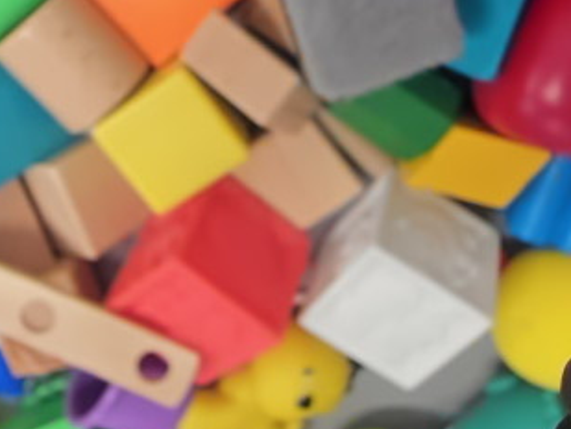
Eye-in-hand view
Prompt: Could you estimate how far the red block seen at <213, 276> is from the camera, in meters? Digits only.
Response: 0.352

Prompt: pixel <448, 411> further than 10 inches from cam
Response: Yes.

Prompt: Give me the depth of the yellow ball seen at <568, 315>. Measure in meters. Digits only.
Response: 0.384

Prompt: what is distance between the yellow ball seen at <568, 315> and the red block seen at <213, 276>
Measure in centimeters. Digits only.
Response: 14.3

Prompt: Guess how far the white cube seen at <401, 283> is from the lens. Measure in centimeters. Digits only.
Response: 35.8

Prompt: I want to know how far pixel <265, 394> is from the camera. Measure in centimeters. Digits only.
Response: 40.4

